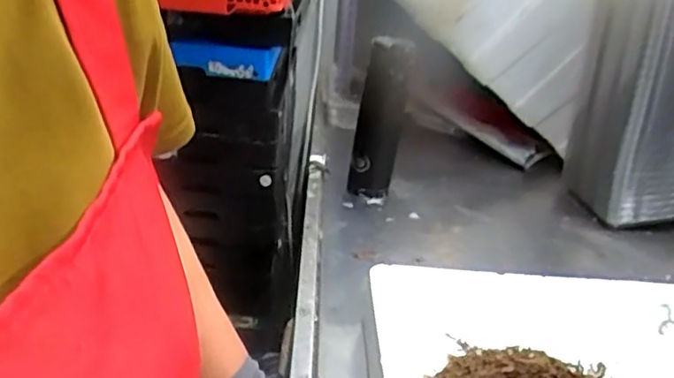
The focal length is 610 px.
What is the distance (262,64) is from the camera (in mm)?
751

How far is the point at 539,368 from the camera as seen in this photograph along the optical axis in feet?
1.66

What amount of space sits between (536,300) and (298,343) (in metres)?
0.32

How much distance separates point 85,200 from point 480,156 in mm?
1095

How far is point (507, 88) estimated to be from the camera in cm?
106.1

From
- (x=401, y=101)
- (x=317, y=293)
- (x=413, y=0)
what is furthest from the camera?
(x=413, y=0)

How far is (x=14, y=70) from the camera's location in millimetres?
187

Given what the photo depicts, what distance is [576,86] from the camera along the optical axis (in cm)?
99.6

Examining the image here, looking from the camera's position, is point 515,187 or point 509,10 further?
point 515,187

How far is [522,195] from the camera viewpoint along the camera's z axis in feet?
3.67

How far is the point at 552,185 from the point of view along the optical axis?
3.624 feet

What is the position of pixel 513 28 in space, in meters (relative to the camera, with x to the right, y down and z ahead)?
(0.299, -0.272, 1.029)

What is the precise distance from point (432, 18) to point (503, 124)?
1.383 ft

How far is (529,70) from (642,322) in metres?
0.49

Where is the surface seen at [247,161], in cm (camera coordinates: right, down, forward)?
(-11.8, -3.7, 80.0)

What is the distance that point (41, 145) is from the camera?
19.1cm

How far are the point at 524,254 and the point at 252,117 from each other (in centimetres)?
43.6

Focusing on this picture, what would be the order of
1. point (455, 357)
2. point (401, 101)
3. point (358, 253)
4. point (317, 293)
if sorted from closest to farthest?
point (455, 357)
point (317, 293)
point (358, 253)
point (401, 101)

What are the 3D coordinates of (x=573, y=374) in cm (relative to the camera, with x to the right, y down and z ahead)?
(19.9, 15.7, 51.1)

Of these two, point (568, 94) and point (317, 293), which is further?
point (568, 94)

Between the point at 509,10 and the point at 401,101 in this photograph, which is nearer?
the point at 401,101

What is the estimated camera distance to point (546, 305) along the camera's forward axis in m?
0.73

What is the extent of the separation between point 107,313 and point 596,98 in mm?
909
